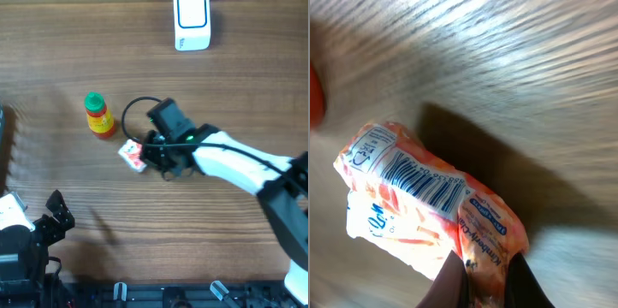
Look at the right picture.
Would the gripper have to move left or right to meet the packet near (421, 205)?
Left
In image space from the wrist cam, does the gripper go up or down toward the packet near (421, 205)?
Up
